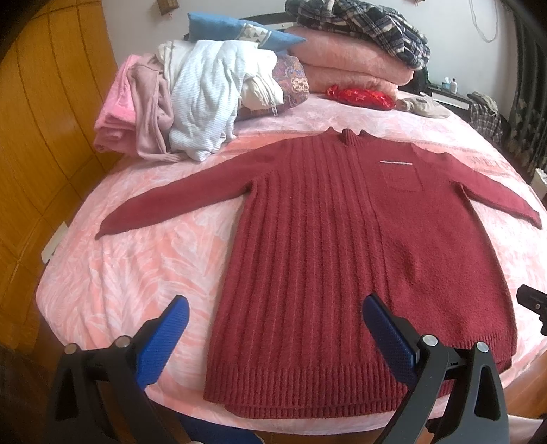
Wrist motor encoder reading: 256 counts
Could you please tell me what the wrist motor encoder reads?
The wrist motor encoder reads 256 counts.
Depth to the point at <290, 175>, please. Use cm. Reply in plain English.
The distance from the camera to the point at <290, 175> comes out to 43.3 centimeters.
What distance separates the pink bedspread located at <142, 275> from the camera? Use cm. Reply in plain English.
The depth of the pink bedspread located at <142, 275> is 32.8 centimeters.
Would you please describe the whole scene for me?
A long-sleeved dark red garment is spread out on a bed with a pink cover. Pillows and folded cloths are piled towards the far end, with a wooden panel on the left and a small table with bottles at the back right. Blue-tipped gripper fingers show at the bottom of the view.
Camera distance of the spot located at <360, 96>? Use cm. Reply in plain English.
The camera is separated from the spot located at <360, 96> by 73.6 centimeters.
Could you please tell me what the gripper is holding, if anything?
It isn't holding anything.
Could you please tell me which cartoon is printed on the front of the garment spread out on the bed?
None; it has no cartoon print.
Estimate the distance between the camera and the small chest pocket located at <398, 175>. Use cm. Reply in plain English.
From the look of it, the small chest pocket located at <398, 175> is 40.4 centimeters from the camera.
